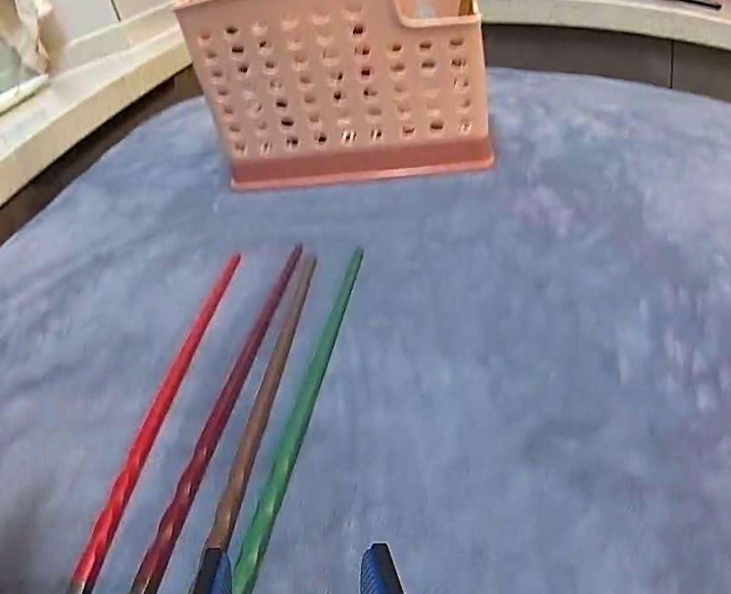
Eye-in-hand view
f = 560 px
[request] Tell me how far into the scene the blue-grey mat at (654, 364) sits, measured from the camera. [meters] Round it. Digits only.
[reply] 0.22
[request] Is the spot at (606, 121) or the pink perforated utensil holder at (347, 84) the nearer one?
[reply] pink perforated utensil holder at (347, 84)
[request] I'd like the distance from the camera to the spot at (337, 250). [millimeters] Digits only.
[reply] 310
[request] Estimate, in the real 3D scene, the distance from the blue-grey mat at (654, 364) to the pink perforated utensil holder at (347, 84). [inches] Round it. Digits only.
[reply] 9
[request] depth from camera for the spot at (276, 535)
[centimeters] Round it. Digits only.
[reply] 18
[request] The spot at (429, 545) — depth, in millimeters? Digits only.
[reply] 170
